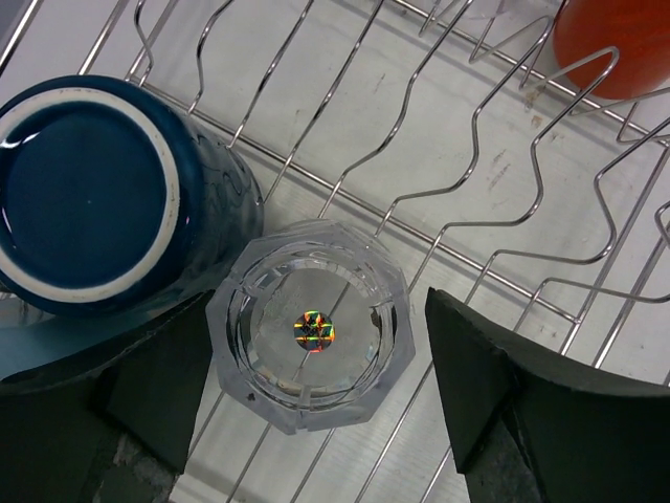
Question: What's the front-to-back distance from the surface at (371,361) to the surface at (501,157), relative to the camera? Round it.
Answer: About 12 centimetres further away.

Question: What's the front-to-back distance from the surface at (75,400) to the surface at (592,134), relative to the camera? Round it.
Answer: About 17 centimetres further away.

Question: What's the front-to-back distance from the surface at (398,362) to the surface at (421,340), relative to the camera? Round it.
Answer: About 11 centimetres further away.

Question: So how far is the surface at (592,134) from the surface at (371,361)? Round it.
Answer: 21 centimetres or so.

